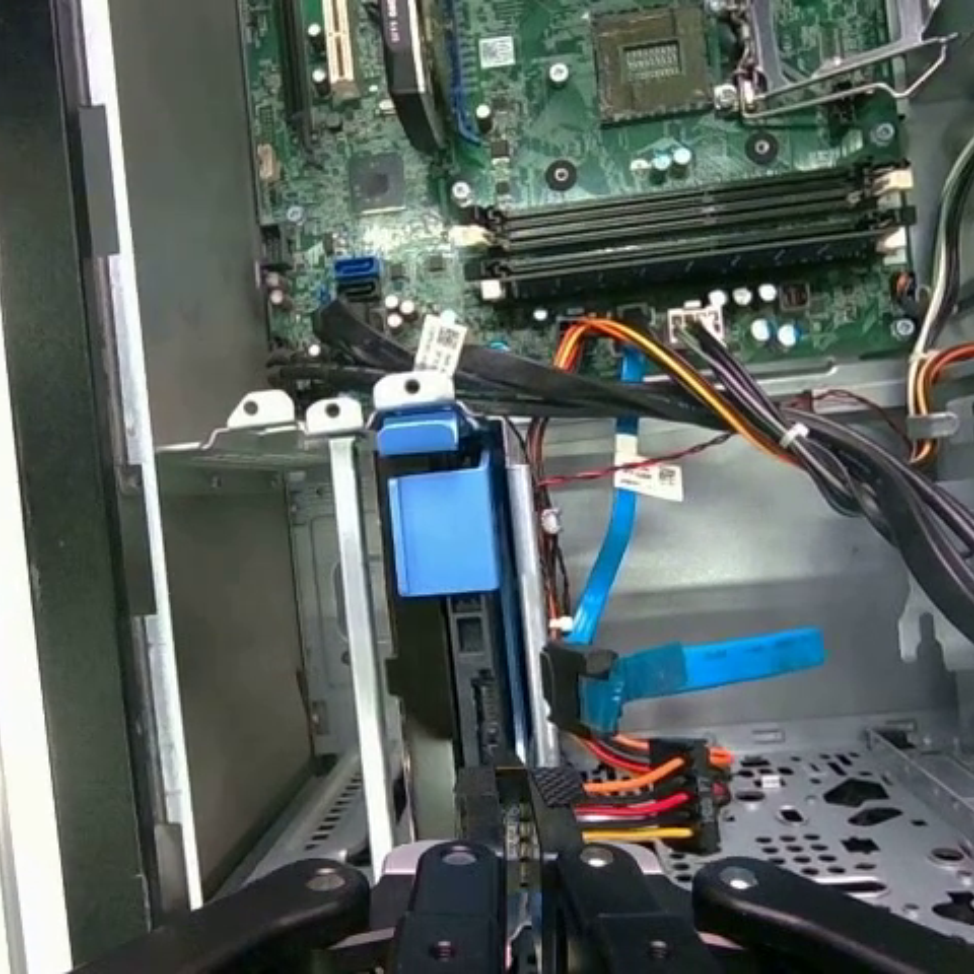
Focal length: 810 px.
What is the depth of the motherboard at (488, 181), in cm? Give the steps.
Real span: about 24.0 cm
Edge pixels: (258, 181), (910, 181)
Apparent span = 910 - 258 = 652 px
Distance from the camera = focal length * real span / apparent span = 810 * 24.0 / 652 = 29.8 cm
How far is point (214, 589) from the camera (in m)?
0.247
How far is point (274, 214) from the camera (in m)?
0.318
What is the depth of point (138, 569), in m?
0.168
